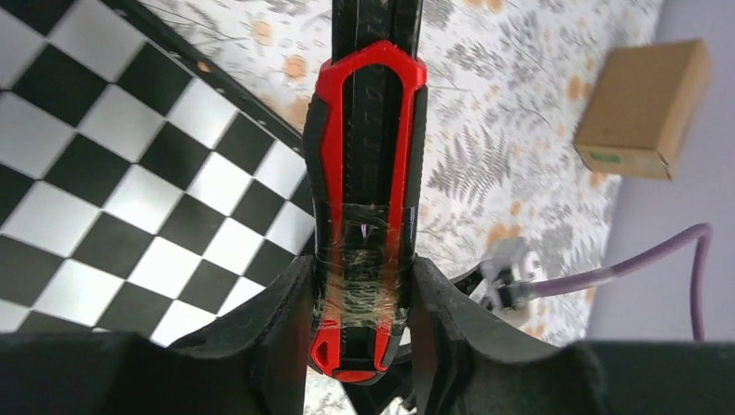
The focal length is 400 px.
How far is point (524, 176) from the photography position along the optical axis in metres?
0.568

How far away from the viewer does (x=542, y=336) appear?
69.6 centimetres

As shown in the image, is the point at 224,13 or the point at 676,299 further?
the point at 676,299

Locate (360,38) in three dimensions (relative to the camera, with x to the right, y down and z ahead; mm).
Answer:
(-2, -43, 103)

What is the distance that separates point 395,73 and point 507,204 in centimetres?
49.0

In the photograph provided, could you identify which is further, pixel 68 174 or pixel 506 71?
pixel 506 71

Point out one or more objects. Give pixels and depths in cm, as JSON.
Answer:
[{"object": "red-and-black utility knife", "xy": [365, 118], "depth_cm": 11.0}]

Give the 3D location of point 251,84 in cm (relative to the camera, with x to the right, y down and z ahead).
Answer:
(-9.1, -9.8, 31.9)

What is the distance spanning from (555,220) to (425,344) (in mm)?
614

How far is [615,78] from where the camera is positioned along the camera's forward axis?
622mm

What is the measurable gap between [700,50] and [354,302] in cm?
67.9

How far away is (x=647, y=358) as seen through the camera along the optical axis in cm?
3.3

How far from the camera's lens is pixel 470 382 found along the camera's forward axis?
0.196 ft

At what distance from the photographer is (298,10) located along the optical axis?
33.0cm

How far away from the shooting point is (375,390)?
0.972 feet

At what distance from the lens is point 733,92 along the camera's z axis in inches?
25.86

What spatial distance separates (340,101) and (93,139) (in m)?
0.213

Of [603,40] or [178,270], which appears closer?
[178,270]
